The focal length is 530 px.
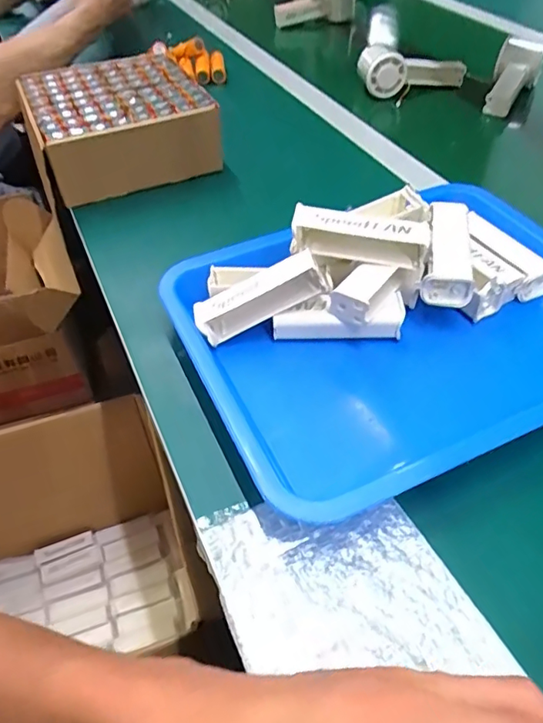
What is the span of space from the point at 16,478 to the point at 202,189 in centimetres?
55.1

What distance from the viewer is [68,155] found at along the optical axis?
55.4 cm

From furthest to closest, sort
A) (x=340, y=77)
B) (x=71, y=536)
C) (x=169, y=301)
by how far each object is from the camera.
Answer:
(x=340, y=77), (x=71, y=536), (x=169, y=301)

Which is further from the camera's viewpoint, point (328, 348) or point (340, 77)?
point (340, 77)

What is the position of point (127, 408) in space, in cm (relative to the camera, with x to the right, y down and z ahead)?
(-22.1, 7.1, 81.6)

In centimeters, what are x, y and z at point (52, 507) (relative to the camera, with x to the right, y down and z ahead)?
(-38.1, 25.4, 92.7)

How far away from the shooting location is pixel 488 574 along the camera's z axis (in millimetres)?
318

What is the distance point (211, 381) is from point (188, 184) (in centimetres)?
29.7

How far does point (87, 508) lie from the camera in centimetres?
96.5

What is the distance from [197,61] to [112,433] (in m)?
0.621

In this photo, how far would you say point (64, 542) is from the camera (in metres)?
0.988

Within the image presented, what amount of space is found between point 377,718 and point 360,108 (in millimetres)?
845

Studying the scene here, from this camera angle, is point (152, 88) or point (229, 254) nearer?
point (229, 254)

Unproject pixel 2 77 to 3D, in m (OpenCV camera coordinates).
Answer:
(-0.397, -0.421, 0.786)

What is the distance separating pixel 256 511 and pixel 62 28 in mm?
831

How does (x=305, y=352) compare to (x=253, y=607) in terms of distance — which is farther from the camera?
(x=305, y=352)

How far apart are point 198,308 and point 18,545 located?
0.763m

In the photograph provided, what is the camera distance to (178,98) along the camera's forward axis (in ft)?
1.975

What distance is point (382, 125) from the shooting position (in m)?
0.824

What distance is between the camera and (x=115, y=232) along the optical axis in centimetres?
65.1

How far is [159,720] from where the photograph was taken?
0.212m

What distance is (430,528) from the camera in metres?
0.332

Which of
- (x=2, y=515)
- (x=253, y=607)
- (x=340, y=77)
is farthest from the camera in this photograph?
(x=340, y=77)
